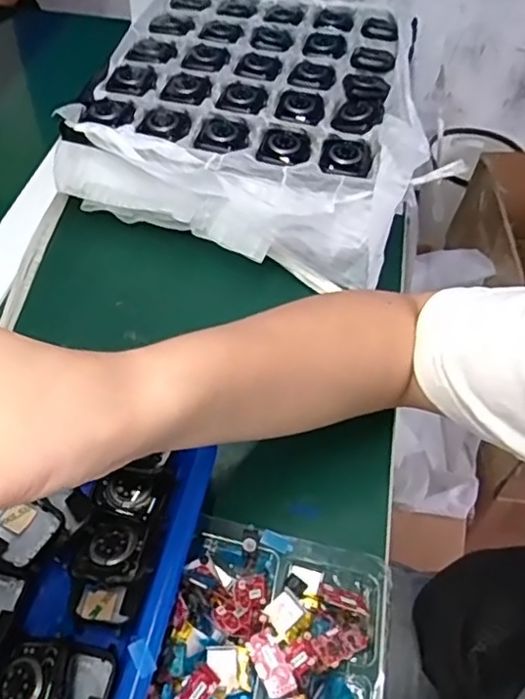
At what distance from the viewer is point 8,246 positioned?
18.22 inches

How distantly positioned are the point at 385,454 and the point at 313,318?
117 millimetres

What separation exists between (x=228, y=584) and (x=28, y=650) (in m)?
0.102

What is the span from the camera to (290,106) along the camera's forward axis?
1.608ft

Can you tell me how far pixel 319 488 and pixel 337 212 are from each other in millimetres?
201

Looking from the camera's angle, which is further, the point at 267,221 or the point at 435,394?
the point at 267,221

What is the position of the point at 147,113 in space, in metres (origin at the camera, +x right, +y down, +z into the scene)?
(-0.091, -0.186, 0.482)

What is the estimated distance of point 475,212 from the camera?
2.959 feet

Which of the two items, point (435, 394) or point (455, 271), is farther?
point (455, 271)

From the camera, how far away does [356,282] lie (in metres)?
0.459

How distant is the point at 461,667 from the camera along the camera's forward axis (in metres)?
0.388

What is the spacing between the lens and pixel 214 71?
0.518 m

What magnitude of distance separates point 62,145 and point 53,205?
49 mm

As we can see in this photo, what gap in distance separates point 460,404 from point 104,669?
8.55 inches

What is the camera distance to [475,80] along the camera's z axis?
1071 millimetres

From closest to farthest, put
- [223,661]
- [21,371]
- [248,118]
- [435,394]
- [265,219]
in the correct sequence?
[21,371] < [223,661] < [435,394] < [265,219] < [248,118]

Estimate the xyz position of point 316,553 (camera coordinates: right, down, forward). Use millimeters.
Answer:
(29, 111, 331)

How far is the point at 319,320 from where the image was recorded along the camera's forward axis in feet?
0.995

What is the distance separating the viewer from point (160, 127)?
47.4 centimetres

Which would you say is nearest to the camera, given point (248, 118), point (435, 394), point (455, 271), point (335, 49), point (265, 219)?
point (435, 394)

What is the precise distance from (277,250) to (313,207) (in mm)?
40

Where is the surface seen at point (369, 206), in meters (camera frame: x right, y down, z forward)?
(0.076, -0.103, 0.446)

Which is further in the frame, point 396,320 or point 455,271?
point 455,271
